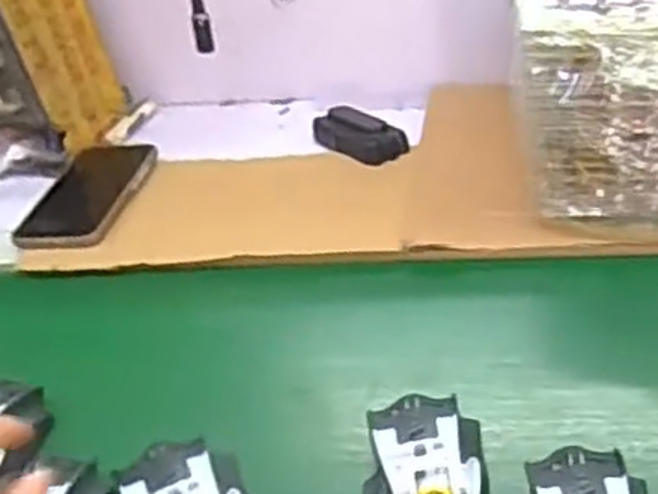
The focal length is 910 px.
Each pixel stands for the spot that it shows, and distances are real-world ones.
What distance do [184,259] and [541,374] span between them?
13.54 inches

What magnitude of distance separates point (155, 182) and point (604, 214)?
42.2 centimetres

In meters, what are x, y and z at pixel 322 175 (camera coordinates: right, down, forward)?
(-0.001, -0.066, 0.897)

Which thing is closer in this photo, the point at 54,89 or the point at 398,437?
the point at 398,437

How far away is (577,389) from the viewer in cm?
60.4

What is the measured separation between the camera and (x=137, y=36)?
1044 millimetres

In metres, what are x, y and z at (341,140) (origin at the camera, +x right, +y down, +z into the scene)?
(0.016, -0.101, 0.916)

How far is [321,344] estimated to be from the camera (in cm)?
80.9

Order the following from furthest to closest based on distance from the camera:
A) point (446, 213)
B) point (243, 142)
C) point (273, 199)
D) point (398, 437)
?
point (243, 142) > point (273, 199) > point (446, 213) > point (398, 437)

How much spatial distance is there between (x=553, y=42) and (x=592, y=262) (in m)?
0.196

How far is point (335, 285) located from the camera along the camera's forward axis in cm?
80.4

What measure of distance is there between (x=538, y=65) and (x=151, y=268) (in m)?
0.369

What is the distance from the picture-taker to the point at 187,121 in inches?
40.37

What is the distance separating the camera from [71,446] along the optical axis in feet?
2.618

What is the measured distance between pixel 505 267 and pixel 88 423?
0.368 metres

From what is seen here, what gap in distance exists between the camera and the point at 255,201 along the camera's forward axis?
2.863 ft

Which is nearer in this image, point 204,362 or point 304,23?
point 204,362

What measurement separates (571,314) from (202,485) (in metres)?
0.360

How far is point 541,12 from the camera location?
2.188 ft

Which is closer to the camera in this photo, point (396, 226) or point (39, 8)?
point (396, 226)

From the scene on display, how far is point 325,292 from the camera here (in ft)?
2.642

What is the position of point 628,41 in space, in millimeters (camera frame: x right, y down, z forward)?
(215, -148, 645)

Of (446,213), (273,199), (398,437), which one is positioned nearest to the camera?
(398,437)
